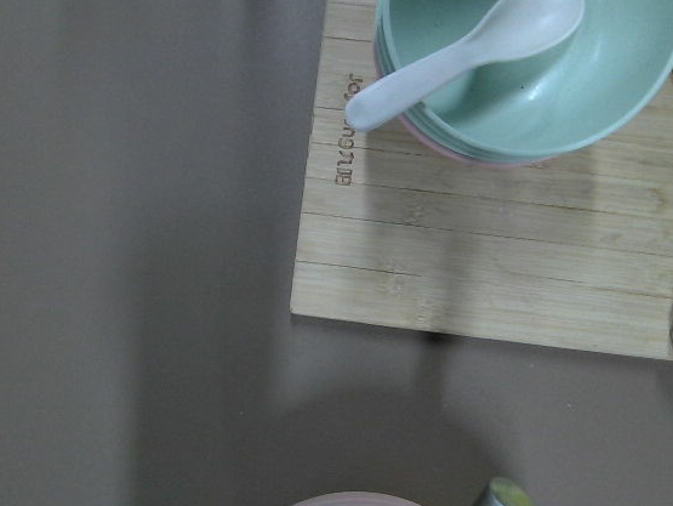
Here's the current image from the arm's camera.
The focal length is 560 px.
how far away is the pale spoon near (x=462, y=53) from the camera in this shot
Roughly is fine. Don't use digits.
Two hundred sixty-one millimetres

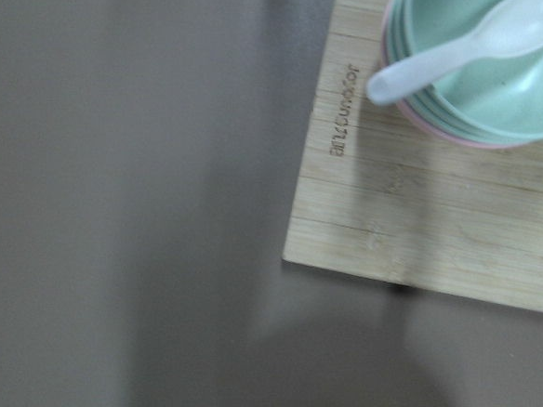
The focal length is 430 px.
how far away is the wooden board near (x=418, y=209) from the camera in this shot
Roughly is fine. Don't use digits.
Three hundred twenty-three millimetres

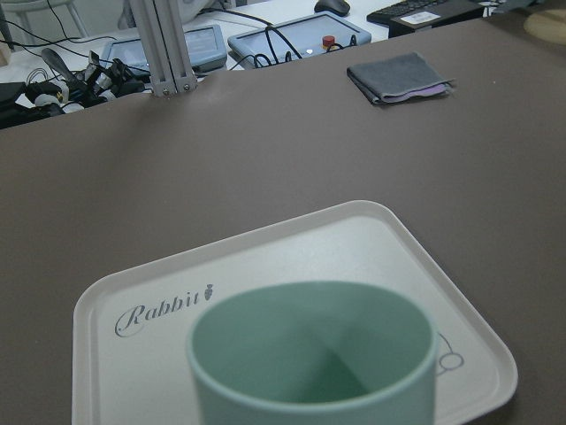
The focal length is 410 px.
how far away is the tray near (x=266, y=265) from the camera in this shot
Roughly is fine. Don't use digits.
Three hundred eighty-six millimetres

